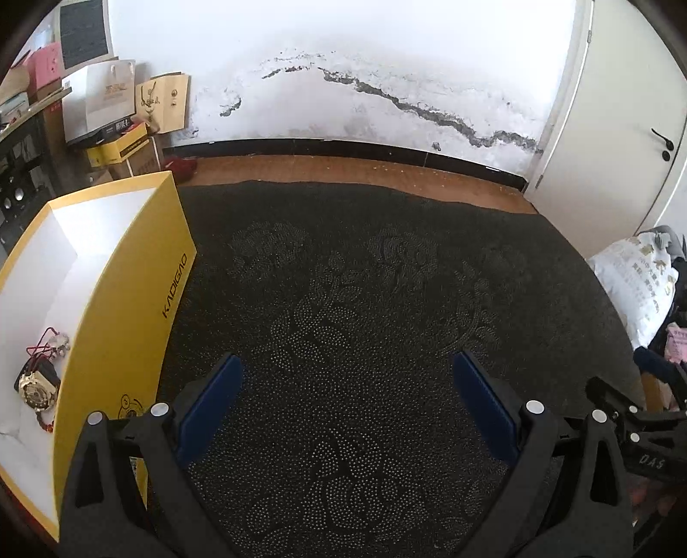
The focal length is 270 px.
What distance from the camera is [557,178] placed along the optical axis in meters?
1.186

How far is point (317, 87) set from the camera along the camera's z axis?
113.4cm

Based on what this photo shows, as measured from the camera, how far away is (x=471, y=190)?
4.657 feet

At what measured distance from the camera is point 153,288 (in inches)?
7.12

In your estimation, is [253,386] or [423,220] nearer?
[253,386]

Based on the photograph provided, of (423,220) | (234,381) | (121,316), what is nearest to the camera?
(234,381)

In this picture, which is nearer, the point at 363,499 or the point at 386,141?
the point at 363,499

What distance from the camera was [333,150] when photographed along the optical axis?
1.418m

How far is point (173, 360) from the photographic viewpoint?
0.195 metres

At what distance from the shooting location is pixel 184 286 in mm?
243

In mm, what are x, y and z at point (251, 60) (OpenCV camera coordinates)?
(-482, -1146, 973)

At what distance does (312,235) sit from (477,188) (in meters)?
1.520

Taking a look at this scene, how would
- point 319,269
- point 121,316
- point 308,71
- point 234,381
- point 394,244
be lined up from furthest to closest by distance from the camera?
point 308,71, point 394,244, point 319,269, point 121,316, point 234,381

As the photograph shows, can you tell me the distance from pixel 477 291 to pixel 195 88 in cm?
165.5

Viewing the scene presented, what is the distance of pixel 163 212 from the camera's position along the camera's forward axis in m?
0.190

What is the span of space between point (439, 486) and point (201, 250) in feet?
1.119

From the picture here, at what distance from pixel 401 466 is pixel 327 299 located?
0.168m

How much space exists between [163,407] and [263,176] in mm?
1369

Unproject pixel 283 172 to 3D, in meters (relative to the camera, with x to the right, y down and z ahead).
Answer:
(-0.316, -0.559, 1.288)

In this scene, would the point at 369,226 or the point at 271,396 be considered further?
the point at 369,226

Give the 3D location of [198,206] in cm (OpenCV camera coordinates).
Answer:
(-21.5, -10.8, 34.1)

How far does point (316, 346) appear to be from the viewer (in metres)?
0.225

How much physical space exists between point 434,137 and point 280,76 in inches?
37.41
